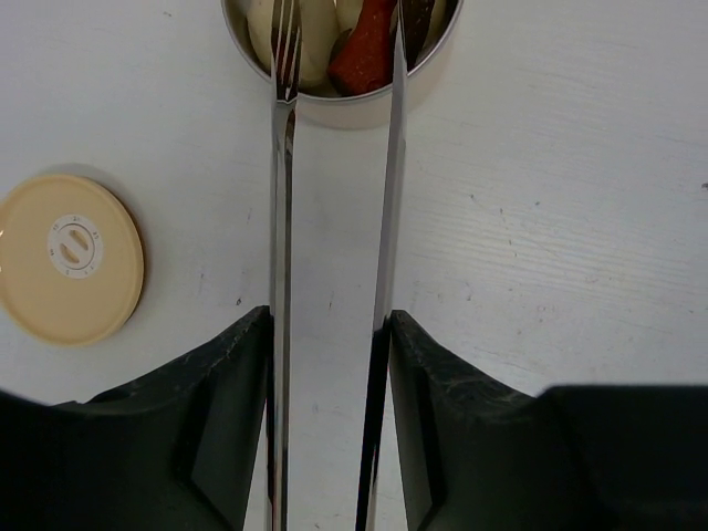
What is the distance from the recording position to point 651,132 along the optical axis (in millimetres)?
239

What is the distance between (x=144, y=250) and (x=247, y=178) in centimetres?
8.7

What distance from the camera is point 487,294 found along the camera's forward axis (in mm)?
259

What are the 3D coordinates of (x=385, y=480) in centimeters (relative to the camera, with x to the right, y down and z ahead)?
(2.6, 13.6, 27.8)

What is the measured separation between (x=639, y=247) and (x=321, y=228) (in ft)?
0.606

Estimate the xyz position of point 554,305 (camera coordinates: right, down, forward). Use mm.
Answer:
(123, 21, 254)

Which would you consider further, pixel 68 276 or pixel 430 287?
pixel 68 276

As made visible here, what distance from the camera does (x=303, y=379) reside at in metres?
0.281

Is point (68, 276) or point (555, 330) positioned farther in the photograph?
point (68, 276)

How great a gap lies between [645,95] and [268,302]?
250 mm

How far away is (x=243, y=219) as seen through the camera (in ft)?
0.914

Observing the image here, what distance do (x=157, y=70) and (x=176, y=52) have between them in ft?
0.056

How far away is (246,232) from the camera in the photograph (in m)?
0.279

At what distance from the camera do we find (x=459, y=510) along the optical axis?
2.60 inches

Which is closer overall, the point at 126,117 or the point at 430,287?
the point at 430,287

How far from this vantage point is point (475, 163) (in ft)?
0.835

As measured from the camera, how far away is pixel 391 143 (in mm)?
260

